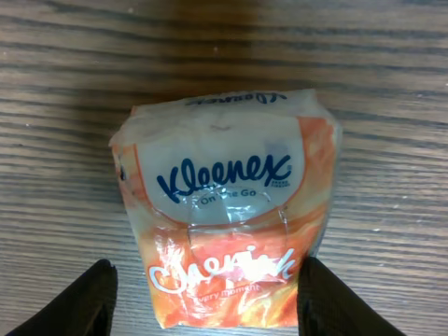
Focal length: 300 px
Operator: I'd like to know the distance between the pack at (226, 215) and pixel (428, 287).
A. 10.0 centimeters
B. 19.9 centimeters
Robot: A.
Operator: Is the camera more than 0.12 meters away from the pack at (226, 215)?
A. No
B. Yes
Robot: A.
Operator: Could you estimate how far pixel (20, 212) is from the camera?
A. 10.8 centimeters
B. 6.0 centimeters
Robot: A.
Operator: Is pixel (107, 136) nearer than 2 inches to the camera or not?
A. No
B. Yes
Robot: A.
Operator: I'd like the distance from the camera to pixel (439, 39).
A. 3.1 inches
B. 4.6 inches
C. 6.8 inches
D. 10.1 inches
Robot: A.
